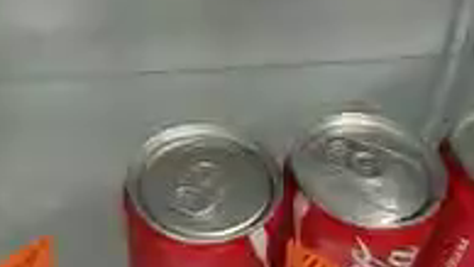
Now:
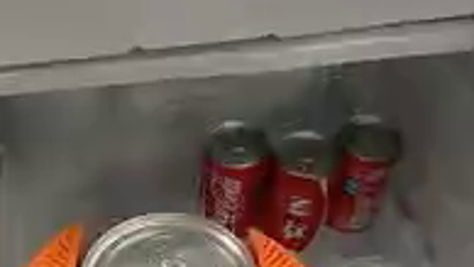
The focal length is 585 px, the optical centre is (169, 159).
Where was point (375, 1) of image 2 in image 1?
out of view
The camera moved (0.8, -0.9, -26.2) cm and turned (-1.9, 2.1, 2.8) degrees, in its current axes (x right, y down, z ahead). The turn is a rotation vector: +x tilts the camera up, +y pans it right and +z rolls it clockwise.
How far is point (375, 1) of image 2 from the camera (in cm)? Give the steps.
Match in image 1: out of view, so can't triangulate
Depth by eye ~ 31.4 cm
